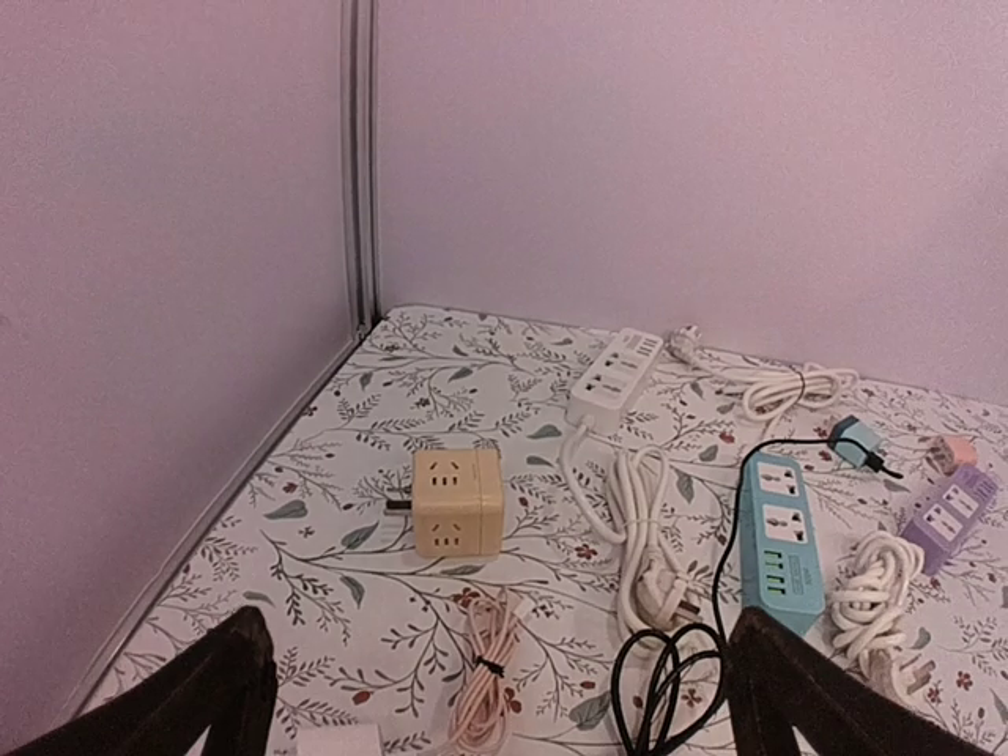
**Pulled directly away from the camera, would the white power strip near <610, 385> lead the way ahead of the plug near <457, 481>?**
yes

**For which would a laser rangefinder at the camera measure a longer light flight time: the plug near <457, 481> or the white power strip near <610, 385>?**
the white power strip

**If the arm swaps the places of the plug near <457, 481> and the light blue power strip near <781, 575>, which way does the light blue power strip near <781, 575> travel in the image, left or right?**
left

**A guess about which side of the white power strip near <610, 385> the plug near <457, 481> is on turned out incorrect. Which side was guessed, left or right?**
right

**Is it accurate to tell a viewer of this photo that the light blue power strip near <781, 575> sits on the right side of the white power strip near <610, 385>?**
yes

